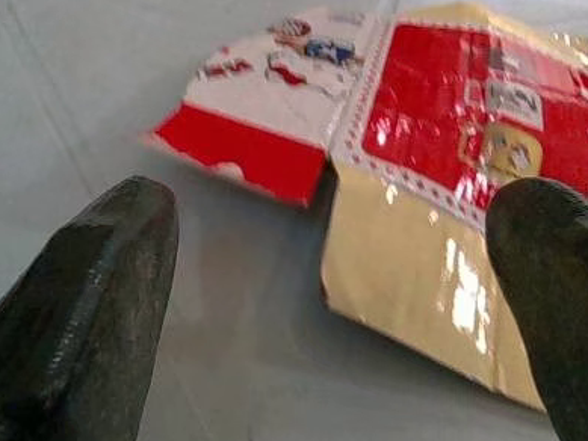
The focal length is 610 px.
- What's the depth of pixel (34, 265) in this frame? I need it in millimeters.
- 72 mm
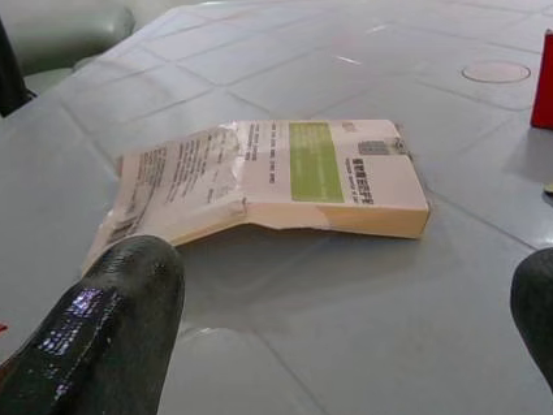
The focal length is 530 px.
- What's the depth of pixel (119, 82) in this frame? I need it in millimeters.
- 497 mm
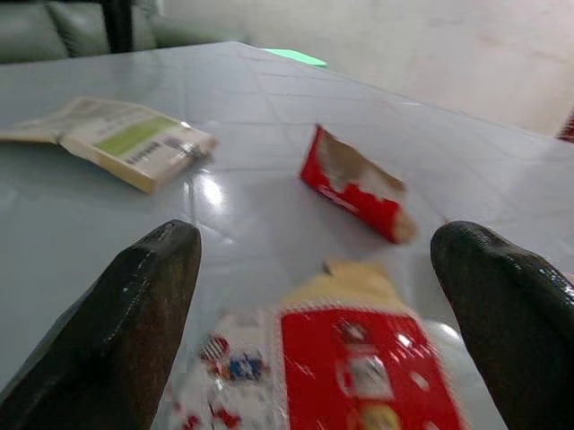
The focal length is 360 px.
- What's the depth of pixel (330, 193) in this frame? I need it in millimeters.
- 310 mm
